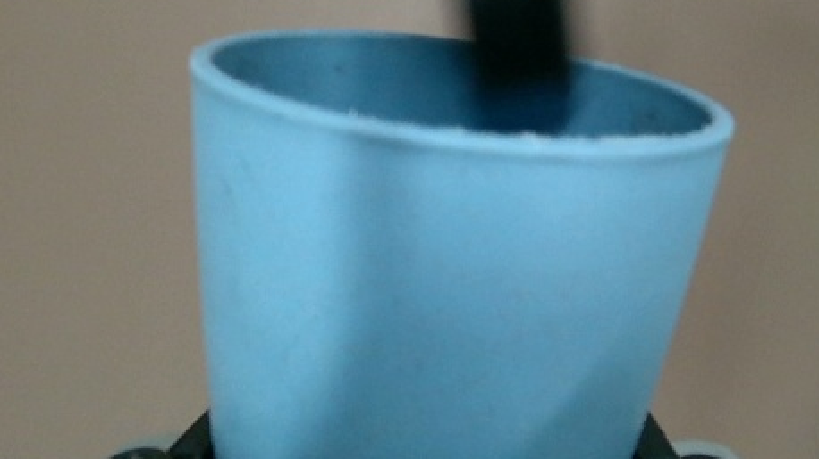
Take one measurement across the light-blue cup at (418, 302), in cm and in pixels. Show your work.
Actual size ≈ 6.6 cm
Edge pixels: (202, 302), (682, 302)
Size in the image = 682 − 202 = 480 px
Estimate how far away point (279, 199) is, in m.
0.077
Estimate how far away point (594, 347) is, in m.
0.087
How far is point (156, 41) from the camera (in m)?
0.587
